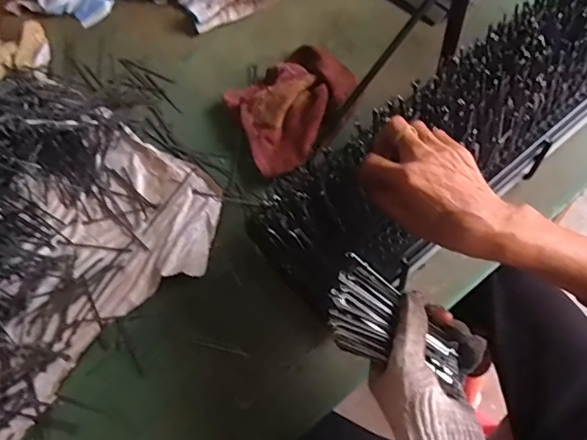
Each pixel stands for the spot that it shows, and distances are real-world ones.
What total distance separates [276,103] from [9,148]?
13.90 inches

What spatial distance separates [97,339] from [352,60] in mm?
517

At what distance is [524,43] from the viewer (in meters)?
0.50

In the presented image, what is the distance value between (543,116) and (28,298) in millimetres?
634

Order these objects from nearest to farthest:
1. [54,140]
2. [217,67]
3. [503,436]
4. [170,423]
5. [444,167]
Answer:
[444,167] < [170,423] < [503,436] < [54,140] < [217,67]

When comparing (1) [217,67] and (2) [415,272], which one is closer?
(2) [415,272]

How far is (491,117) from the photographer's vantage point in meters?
0.47

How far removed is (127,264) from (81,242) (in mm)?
78

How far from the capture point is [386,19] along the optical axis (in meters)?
0.74

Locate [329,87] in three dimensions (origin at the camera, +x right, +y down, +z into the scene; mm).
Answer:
(49, -177, 633)

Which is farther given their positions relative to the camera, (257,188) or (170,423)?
(257,188)

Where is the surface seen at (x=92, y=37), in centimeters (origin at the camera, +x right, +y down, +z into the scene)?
(-33.7, -30.7, 81.9)

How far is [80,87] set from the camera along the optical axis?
2.468 ft

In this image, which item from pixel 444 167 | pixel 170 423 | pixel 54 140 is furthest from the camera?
pixel 54 140

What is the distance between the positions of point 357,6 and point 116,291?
0.57m

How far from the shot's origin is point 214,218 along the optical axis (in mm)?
612

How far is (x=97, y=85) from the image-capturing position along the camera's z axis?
76.0 centimetres

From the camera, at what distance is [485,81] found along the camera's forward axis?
0.48 metres

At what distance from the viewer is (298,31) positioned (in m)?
0.75

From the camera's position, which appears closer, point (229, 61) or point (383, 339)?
point (383, 339)

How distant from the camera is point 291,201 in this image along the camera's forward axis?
47.0 cm

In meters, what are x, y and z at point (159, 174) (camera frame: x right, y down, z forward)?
(-0.182, -0.062, 0.657)

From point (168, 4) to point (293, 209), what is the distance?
554mm
